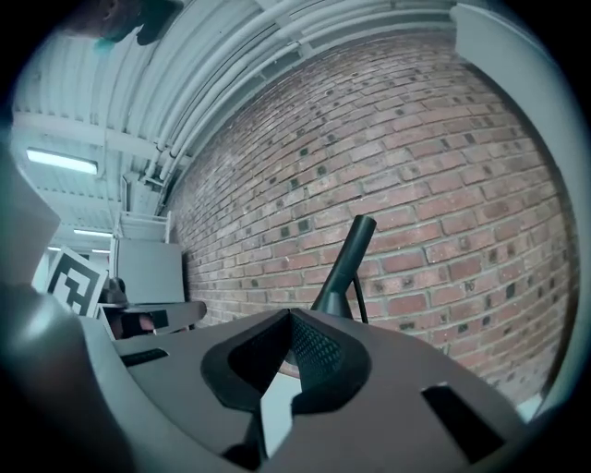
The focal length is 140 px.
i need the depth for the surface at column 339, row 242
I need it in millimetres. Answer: around 416 millimetres
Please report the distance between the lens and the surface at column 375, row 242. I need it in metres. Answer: around 0.361 metres
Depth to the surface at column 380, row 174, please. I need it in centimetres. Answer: around 36.3 centimetres
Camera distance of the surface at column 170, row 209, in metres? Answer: around 1.536 metres
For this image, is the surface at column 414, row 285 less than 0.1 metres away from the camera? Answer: no
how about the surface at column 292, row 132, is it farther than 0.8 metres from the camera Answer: no
